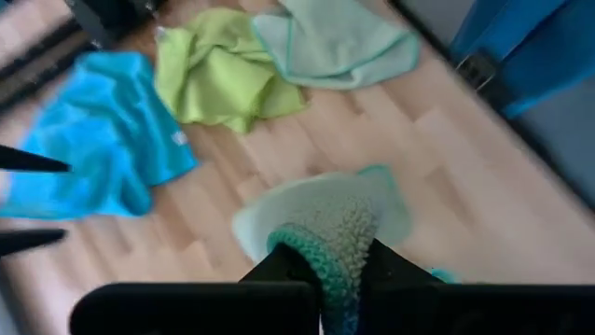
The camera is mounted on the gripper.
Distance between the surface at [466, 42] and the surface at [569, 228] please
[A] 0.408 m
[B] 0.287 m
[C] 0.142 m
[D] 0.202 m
B
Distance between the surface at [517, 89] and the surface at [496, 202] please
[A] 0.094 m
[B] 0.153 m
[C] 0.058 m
B
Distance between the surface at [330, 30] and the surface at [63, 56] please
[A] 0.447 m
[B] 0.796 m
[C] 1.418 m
A
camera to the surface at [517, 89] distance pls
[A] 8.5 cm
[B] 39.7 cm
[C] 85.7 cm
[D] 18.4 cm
B
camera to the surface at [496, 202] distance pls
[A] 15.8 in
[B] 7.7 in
A
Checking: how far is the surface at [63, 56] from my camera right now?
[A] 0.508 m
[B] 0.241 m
A
